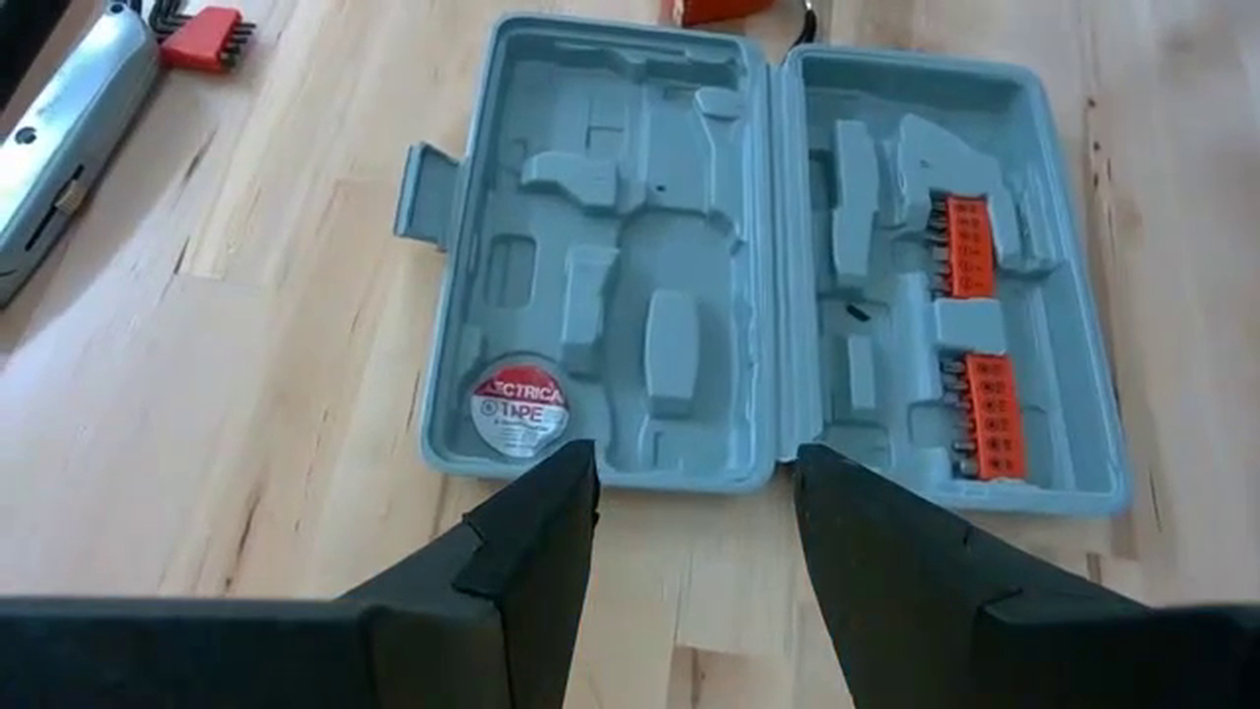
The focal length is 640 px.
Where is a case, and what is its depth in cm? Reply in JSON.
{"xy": [676, 215], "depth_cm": 27.5}
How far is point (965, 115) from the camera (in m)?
0.298
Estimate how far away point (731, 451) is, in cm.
24.0
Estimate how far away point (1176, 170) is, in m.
0.308
